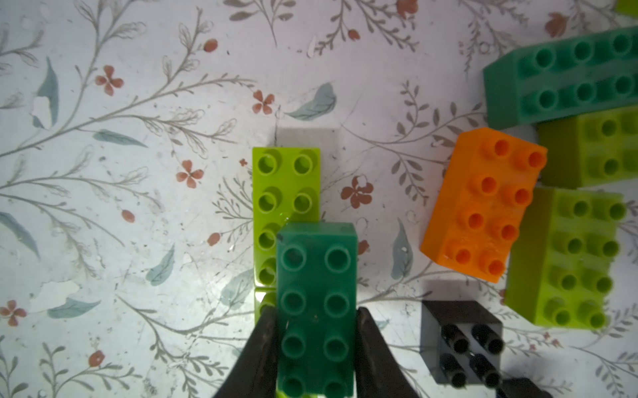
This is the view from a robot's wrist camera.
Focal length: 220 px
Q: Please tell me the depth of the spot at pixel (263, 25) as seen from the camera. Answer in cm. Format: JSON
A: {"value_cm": 11.8}
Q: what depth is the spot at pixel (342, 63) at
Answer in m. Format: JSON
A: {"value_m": 0.119}
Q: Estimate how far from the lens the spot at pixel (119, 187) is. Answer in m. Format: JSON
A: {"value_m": 0.125}
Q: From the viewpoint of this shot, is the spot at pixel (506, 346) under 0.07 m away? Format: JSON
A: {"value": false}
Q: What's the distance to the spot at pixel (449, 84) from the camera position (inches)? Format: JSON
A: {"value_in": 4.7}
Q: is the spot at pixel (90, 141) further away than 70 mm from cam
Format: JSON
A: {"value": true}
